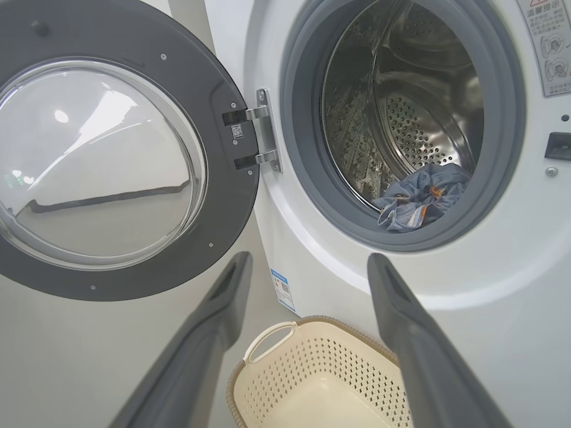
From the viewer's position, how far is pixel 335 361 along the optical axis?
0.524 metres

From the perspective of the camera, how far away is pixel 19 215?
367 mm

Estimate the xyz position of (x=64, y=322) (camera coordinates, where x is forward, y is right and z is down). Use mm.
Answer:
(859, -650, 319)

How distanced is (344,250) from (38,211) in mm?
423

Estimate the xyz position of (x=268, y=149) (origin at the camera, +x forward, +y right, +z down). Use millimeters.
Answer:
(498, -31, -110)

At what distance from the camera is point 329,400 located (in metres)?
0.521

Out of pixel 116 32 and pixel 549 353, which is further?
pixel 116 32

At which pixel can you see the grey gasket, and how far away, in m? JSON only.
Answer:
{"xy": [308, 179], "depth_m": 0.468}

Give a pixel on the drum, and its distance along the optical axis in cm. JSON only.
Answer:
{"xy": [427, 119], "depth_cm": 59.7}

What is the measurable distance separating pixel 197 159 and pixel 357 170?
0.344m

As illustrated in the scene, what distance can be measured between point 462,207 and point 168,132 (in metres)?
0.369

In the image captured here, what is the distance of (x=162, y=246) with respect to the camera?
0.479 m

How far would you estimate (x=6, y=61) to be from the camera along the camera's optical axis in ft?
1.116

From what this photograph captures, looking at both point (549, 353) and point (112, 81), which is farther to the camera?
point (112, 81)

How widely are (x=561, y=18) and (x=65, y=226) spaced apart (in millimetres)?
555

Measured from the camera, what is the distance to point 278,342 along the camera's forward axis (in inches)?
19.80

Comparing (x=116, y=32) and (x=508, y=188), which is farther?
(x=116, y=32)

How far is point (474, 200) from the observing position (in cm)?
27.4

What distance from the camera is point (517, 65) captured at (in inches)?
8.27
